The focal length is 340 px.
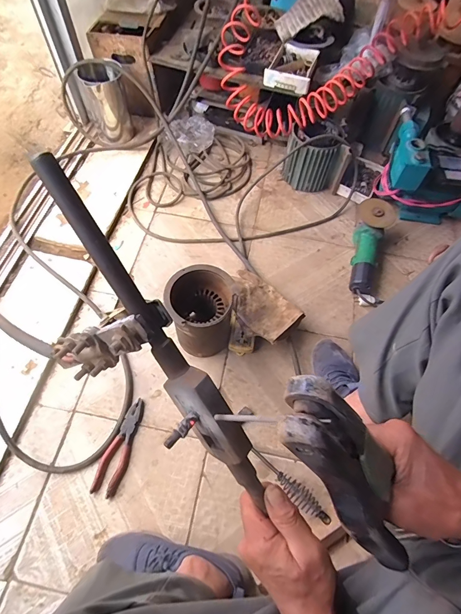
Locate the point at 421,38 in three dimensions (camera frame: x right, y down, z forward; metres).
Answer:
(0.591, -0.832, 1.063)

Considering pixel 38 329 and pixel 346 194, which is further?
pixel 346 194

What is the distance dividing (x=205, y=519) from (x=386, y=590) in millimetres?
422

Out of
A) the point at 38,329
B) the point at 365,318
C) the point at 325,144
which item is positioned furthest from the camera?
the point at 325,144

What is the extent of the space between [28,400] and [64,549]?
30.2 centimetres

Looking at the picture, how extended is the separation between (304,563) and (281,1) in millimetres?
1527

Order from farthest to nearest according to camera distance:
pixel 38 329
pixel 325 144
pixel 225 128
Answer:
pixel 225 128 > pixel 325 144 > pixel 38 329

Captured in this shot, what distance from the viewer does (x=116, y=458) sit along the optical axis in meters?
0.704

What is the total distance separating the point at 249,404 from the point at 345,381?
0.215 meters

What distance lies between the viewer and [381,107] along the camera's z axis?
115.4cm

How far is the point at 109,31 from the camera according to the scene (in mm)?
1102

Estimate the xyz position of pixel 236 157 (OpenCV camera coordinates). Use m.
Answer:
(0.020, -0.506, 1.163)

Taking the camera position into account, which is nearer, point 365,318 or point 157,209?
point 365,318

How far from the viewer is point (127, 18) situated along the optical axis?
1075 millimetres

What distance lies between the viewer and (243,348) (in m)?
0.813

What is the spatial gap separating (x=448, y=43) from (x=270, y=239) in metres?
0.852

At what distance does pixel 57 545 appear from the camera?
0.643 meters

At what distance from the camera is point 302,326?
0.874 m

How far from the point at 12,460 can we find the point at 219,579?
0.478m

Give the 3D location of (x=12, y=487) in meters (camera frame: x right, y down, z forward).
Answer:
(-0.433, 0.359, 0.683)

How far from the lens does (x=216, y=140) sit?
3.890 feet

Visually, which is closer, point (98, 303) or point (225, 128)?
point (98, 303)

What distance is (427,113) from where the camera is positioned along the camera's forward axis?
44.09 inches
